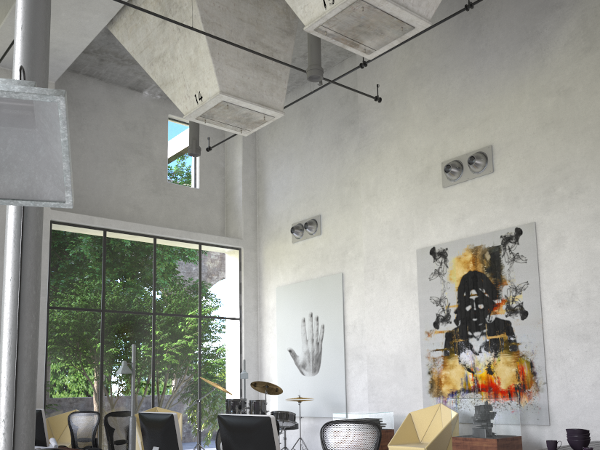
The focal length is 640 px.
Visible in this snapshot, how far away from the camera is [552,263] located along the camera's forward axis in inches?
363

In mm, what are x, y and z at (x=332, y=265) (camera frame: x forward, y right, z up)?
(13782, 693, -882)

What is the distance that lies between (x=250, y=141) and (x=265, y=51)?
6.20 m

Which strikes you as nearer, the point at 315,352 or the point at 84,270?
the point at 315,352

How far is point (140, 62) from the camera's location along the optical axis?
37.2 ft

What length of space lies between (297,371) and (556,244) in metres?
6.91

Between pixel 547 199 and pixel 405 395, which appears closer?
pixel 547 199

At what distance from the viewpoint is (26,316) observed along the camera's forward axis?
0.99 metres

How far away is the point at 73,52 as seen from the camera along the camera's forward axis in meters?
12.6

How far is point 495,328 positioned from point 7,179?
33.6 feet

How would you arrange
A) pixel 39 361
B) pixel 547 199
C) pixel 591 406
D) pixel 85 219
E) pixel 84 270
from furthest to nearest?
pixel 84 270 → pixel 85 219 → pixel 39 361 → pixel 547 199 → pixel 591 406

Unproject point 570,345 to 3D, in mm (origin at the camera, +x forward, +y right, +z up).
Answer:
(8783, 3836, -1700)

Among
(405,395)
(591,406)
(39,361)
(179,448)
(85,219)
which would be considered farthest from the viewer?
(85,219)

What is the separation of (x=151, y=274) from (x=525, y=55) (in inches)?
1093

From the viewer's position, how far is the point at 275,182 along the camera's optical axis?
52.2 feet

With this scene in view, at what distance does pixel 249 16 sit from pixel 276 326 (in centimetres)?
721

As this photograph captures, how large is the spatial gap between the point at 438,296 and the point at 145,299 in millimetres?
24387

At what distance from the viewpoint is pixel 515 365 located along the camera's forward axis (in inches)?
370

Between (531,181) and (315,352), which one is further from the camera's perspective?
(315,352)

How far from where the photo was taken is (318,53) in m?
8.95

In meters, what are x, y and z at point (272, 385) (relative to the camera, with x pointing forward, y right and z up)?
(11.75, -0.52, -3.01)

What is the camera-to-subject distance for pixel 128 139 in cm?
1542

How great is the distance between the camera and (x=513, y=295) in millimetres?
9630
